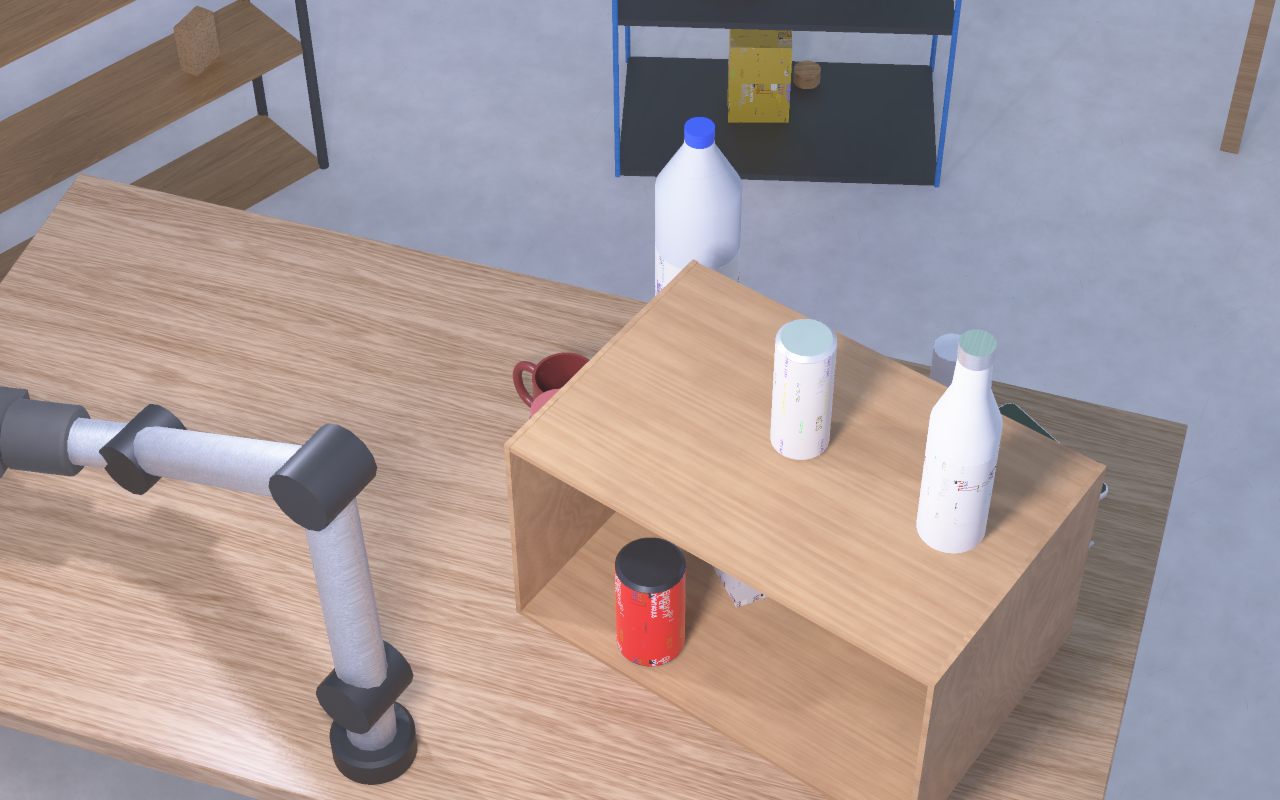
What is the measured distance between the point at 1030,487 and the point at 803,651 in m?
0.308

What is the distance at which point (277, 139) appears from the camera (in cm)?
386.0

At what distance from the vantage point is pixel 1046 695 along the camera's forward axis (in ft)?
7.252

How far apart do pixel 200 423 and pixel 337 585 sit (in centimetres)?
55.3

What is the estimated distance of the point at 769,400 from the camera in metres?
2.131

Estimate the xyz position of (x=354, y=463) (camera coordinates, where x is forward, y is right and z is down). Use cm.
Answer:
(187.6, -23.0, 5.1)

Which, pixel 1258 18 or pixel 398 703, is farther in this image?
pixel 1258 18

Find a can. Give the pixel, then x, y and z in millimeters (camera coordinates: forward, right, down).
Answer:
[650,601], at (2149, 10, 186)

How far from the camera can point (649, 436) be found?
2.102m

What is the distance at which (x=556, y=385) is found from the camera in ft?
7.922

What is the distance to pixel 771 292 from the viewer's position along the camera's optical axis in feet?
11.885

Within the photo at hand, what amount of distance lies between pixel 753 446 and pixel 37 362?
86.3 cm

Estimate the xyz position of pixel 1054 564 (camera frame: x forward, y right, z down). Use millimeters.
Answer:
(2076, 369, 147)

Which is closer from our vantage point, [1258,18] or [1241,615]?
[1241,615]

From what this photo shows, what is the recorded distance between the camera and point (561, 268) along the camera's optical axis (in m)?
3.661

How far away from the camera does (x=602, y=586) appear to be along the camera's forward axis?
2.294 meters

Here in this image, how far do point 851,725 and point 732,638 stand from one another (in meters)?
0.149

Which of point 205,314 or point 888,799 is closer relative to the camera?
point 888,799
